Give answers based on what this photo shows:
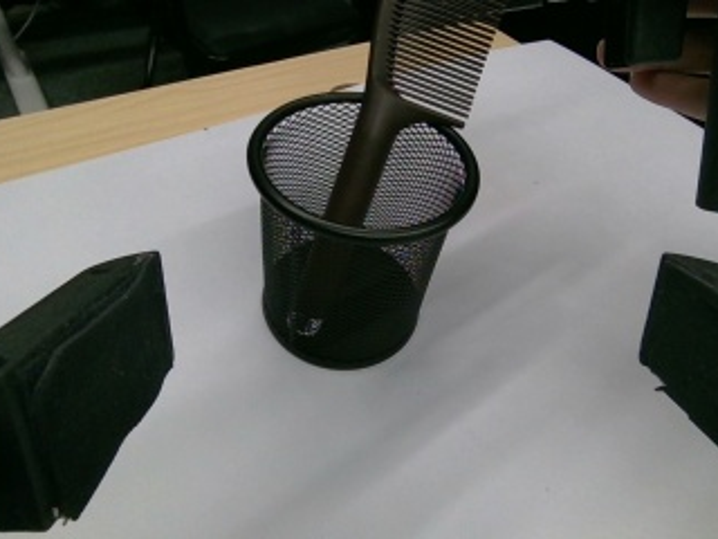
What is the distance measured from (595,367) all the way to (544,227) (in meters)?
0.104

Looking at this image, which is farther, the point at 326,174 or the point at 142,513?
the point at 326,174

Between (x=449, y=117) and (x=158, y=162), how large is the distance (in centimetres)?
20.3

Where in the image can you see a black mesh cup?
(348, 304)

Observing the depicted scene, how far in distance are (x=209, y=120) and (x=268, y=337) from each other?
22.1cm

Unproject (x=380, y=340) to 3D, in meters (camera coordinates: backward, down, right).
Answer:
(-0.230, 0.033, 0.010)

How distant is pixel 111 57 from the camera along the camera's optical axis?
156.6 cm

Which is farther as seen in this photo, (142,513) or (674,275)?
(142,513)

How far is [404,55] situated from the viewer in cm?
20.2

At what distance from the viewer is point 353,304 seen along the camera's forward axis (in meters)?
0.204

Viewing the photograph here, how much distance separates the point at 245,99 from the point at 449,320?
26.8 cm

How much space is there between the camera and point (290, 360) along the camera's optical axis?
241mm

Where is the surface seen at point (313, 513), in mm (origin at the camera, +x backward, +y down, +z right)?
(-197, 99, -19)

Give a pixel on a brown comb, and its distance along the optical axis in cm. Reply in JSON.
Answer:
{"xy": [425, 57], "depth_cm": 20.2}

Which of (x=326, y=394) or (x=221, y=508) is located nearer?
(x=221, y=508)

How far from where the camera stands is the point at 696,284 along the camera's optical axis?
75mm

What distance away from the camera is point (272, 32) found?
3.059ft

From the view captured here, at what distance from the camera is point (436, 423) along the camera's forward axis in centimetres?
22.8

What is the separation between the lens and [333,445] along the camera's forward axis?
216 mm
